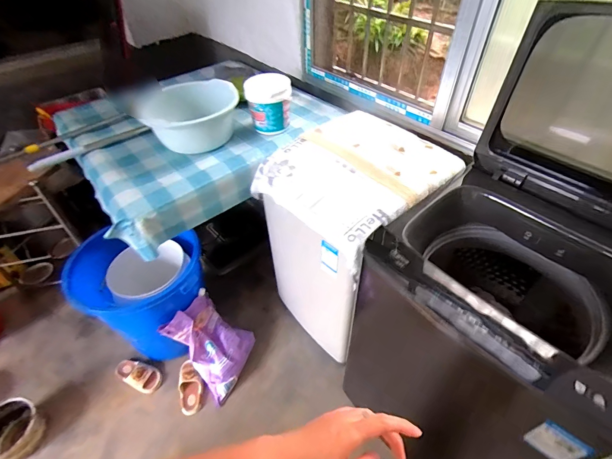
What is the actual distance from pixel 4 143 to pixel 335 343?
1994mm

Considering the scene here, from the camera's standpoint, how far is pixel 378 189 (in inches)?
37.73

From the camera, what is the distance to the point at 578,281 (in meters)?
0.795

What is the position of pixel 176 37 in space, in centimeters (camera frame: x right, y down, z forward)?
(-88.2, -131.2, 225.8)

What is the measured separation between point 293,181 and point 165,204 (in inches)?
15.97

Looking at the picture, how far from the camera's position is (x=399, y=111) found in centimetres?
124.6

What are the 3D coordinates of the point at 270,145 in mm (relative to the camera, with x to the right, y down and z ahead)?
(-132, -314, 1230)

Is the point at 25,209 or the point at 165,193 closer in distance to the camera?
the point at 165,193

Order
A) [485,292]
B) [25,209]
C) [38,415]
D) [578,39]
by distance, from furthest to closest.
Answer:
[25,209], [38,415], [485,292], [578,39]

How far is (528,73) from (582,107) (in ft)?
0.603

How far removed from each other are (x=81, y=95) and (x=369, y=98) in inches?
62.93

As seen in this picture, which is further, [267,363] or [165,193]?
[267,363]

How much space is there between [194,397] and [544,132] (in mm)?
1606

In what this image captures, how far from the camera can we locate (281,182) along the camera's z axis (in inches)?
41.72

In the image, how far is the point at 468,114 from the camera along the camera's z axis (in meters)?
1.106

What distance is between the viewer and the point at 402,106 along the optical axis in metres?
1.251

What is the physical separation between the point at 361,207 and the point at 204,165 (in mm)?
592

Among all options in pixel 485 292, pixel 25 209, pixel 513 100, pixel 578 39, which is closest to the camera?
pixel 578 39

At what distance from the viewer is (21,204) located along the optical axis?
145.7cm

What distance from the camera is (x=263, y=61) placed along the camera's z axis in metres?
2.020

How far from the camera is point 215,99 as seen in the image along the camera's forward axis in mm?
1241

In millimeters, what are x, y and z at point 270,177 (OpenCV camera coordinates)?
(-117, -172, 1087)

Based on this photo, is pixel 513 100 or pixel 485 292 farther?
pixel 485 292
